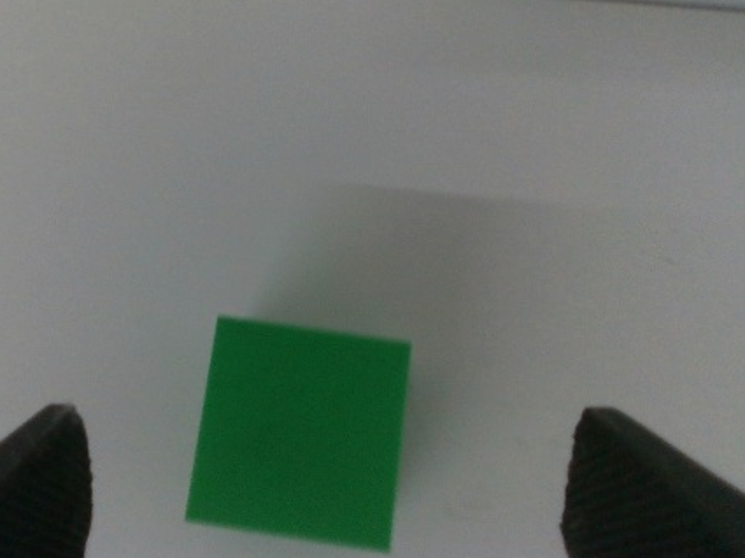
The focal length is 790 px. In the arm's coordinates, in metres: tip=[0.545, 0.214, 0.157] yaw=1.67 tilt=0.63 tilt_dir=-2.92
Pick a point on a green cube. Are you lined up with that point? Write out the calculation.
Green cube: at (297, 432)
Going straight down, the gripper lands at: (343, 464)
Error right in the image ≈ -0.011 m
Error up in the image ≈ 0.008 m
Image right, in the arm's axes = (cos(yaw), sin(yaw)) = (cos(1.67), sin(1.67)) = (-0.099, 0.995)
Image up, in the arm's axes = (-sin(yaw), cos(yaw)) = (-0.995, -0.099)
Move = error right × image right + error up × image up = -0.011 × (-0.099, 0.995) + 0.008 × (-0.995, -0.099) = (-0.007, -0.012) m
Target = tip + move = (0.545, 0.214) + (-0.007, -0.012) = (0.538, 0.202) m
Distance to move = √((-0.007)² + (-0.012)²) = 0.014 m
Lined up (within 0.02 m)? 0.014 < 0.02, so yes
